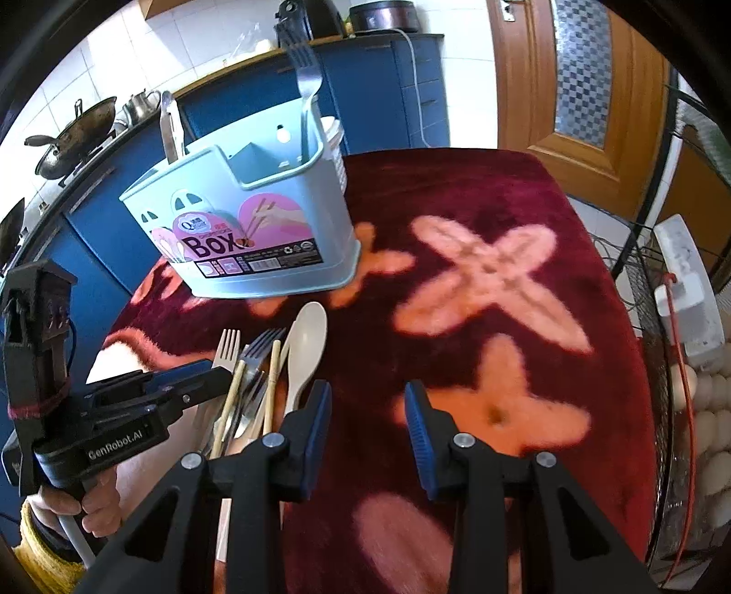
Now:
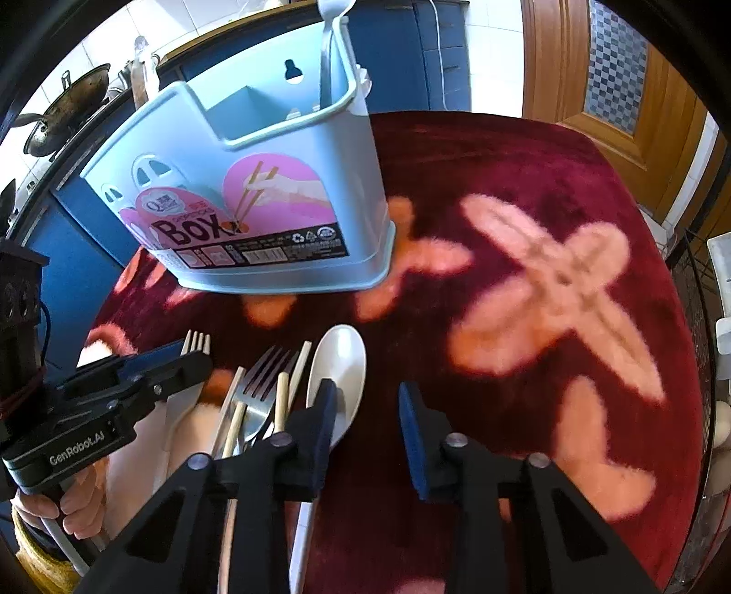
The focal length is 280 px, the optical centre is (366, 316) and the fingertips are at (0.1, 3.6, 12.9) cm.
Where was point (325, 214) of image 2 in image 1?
[306, 233]
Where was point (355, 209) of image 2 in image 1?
[326, 231]
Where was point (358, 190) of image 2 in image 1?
[327, 219]
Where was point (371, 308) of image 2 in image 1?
[339, 299]
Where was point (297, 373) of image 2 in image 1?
[286, 347]
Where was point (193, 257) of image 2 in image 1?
[210, 268]
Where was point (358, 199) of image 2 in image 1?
[328, 225]
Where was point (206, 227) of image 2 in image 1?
[224, 243]
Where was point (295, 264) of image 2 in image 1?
[286, 270]
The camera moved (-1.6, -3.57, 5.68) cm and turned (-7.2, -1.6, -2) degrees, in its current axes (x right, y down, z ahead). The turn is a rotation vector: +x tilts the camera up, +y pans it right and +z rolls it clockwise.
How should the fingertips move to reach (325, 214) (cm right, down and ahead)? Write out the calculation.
Match in image 1: (306, 233)
Lens distortion: too large to triangulate
Depth ≈ 12.0 cm
Right of the camera ≈ -1.8 cm
Down from the camera ≈ -4.6 cm
Offset = (right, down, depth) − fingertips = (-1.8, -4.6, 12.0) − (0.1, 3.6, 12.9) = (-1.9, -8.2, -0.9) cm
Between the fingers? no
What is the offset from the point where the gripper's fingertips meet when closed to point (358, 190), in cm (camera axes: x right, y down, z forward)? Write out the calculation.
Match in image 1: (327, 219)
Lens distortion: too large to triangulate
Depth ≈ 11.6 cm
Right of the camera ≈ -0.3 cm
Down from the camera ≈ -5.6 cm
Offset = (right, down, depth) − fingertips = (-0.3, -5.6, 11.6) − (0.1, 3.6, 12.9) = (-0.4, -9.2, -1.3) cm
Between the fingers? no
